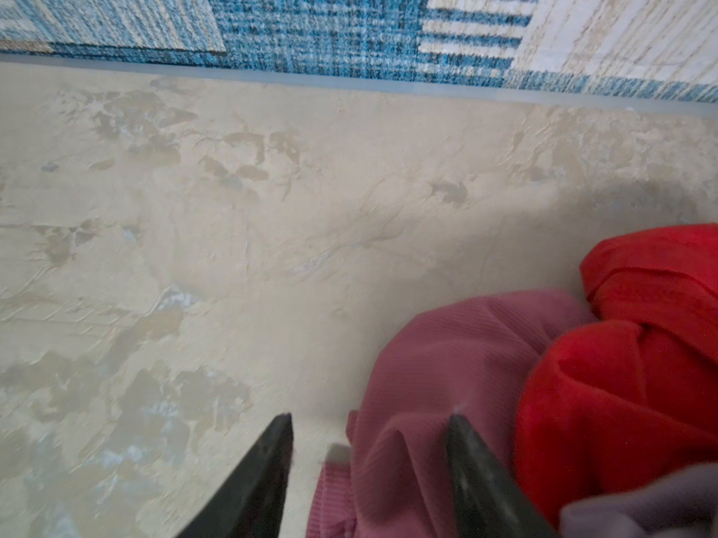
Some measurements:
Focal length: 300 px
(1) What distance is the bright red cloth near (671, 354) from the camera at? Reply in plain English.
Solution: Roughly 94mm from the viewpoint.
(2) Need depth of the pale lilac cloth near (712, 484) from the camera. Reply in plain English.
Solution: About 71mm.
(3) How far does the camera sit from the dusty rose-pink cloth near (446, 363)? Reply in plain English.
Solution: Maybe 113mm.
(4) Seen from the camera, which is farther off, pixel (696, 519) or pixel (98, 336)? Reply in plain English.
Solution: The farther one is pixel (98, 336).
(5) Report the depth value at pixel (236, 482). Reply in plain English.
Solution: Somewhere near 69mm.
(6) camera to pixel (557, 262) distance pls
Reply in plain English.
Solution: It's 166mm away.
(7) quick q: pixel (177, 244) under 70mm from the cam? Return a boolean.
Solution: False
